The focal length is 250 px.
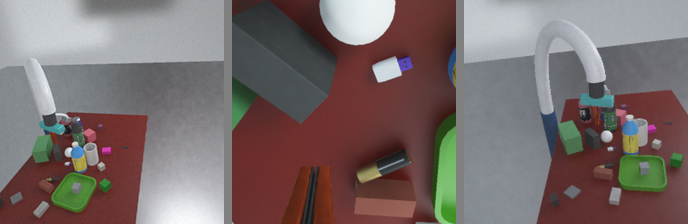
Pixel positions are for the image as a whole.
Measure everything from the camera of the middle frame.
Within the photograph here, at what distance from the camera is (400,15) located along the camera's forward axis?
213 millimetres

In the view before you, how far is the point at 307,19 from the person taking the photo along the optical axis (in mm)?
220

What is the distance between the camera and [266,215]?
38.0 centimetres

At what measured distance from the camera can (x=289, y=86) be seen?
17.4 centimetres

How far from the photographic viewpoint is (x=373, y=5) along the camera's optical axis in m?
0.16

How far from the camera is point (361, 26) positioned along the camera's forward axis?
167 mm

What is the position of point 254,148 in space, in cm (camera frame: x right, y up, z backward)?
(-10.7, -4.3, -31.0)

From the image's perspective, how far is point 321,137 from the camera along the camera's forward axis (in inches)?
11.55

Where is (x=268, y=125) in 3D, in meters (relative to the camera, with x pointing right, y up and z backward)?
(-0.084, -0.015, -0.289)

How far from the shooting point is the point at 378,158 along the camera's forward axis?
1.005 feet
